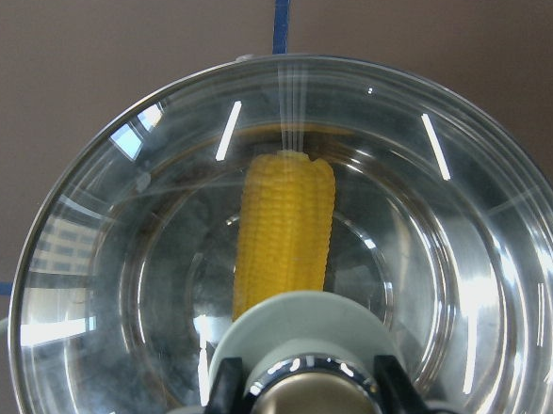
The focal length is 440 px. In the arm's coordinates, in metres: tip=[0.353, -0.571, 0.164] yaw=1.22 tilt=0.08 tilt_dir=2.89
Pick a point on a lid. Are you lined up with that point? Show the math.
Lid: at (451, 242)
Spot straight below the gripper: (307, 379)
Error right in the image ≈ 0.086 m
Error up in the image ≈ 0.044 m
Image right, in the arm's axes = (cos(yaw), sin(yaw)) = (cos(1.22), sin(1.22)) = (0.344, 0.939)
Image up, in the arm's axes = (-sin(yaw), cos(yaw)) = (-0.939, 0.344)
Move = error right × image right + error up × image up = 0.086 × (0.344, 0.939) + 0.044 × (-0.939, 0.344) = (-0.012, 0.096) m
Target = tip + move = (0.353, -0.571) + (-0.012, 0.096) = (0.341, -0.475) m
Length of the move = √((-0.012)² + 0.096²) = 0.097 m
Lined up (within 0.02 m)? 0.097 ≥ 0.02, so no
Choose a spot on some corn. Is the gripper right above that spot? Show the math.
Corn: at (289, 188)
Spot straight below the gripper: (307, 379)
Error right in the image ≈ -0.004 m
Error up in the image ≈ 0.074 m
Image right, in the arm's axes = (cos(yaw), sin(yaw)) = (cos(1.22), sin(1.22)) = (0.344, 0.939)
Image up, in the arm's axes = (-sin(yaw), cos(yaw)) = (-0.939, 0.344)
Move = error right × image right + error up × image up = -0.004 × (0.344, 0.939) + 0.074 × (-0.939, 0.344) = (-0.071, 0.022) m
Target = tip + move = (0.353, -0.571) + (-0.071, 0.022) = (0.282, -0.549) m
Length of the move = √((-0.071)² + 0.022²) = 0.074 m
Lined up (within 0.02 m)? 0.074 ≥ 0.02, so no
